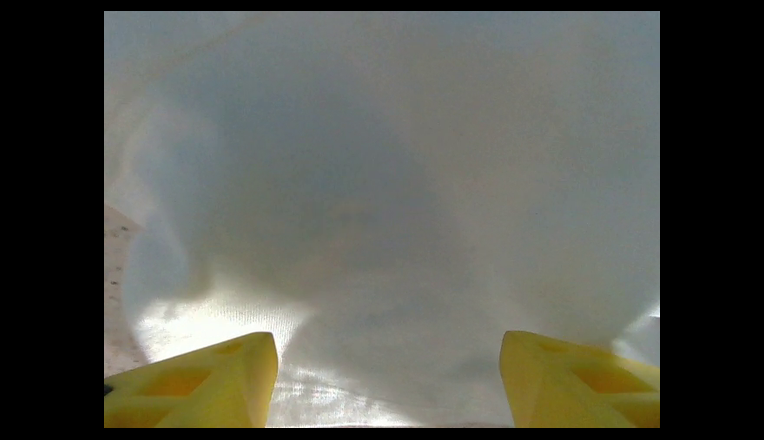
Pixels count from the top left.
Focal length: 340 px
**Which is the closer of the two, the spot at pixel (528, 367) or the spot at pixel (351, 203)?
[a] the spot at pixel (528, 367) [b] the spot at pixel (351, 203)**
[a] the spot at pixel (528, 367)

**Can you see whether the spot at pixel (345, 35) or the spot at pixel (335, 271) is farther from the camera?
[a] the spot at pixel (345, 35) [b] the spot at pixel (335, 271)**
[b] the spot at pixel (335, 271)

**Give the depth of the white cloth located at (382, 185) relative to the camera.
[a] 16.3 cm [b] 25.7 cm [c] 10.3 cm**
[c] 10.3 cm

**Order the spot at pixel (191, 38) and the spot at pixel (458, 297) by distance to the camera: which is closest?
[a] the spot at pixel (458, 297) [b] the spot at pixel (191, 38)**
[b] the spot at pixel (191, 38)

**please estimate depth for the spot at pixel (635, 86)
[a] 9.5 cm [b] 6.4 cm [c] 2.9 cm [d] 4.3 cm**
[a] 9.5 cm

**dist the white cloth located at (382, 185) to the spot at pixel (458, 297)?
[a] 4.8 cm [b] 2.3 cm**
[a] 4.8 cm

